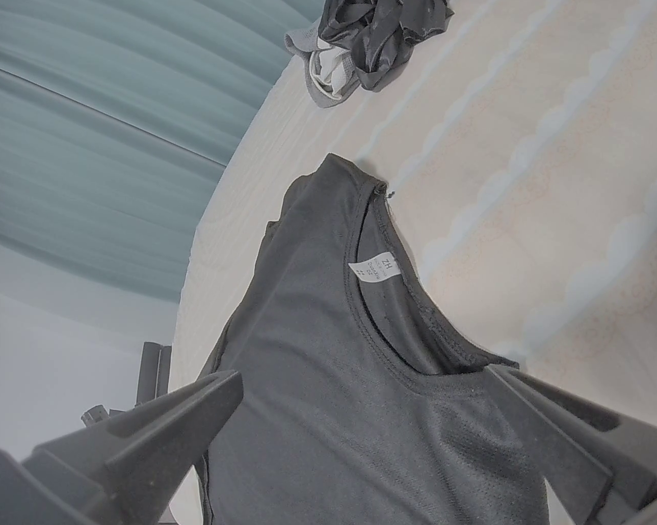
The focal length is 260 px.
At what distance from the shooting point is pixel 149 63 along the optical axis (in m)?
1.032

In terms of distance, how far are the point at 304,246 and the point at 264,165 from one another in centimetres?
39.6

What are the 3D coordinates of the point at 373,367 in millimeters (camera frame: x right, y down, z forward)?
(30, 73, 175)

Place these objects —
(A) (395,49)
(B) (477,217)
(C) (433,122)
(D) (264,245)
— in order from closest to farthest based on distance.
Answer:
(B) (477,217) < (C) (433,122) < (A) (395,49) < (D) (264,245)

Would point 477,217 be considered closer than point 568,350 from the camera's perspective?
No

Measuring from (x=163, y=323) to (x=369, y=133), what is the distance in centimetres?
276.7

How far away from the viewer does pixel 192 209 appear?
1798 mm

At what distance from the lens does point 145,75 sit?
1.070 metres

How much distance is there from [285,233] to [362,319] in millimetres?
157

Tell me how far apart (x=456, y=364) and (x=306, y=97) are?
58.5 cm

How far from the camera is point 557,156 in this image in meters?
0.107

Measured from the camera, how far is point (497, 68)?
0.147m

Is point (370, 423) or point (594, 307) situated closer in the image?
point (594, 307)

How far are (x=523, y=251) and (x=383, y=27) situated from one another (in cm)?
29.4

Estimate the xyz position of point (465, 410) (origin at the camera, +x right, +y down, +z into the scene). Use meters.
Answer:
(0.066, 0.075, 0.112)

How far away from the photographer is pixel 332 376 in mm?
205

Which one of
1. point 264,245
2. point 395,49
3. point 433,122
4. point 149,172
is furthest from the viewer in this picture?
point 149,172

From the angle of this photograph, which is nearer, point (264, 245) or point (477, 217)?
point (477, 217)

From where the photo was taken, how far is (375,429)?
6.24 inches

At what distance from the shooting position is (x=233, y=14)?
37.42 inches

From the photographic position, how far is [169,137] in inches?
54.00

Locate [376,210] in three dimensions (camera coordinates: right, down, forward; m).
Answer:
(0.040, -0.043, 0.216)

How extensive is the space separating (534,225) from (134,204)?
219.0cm
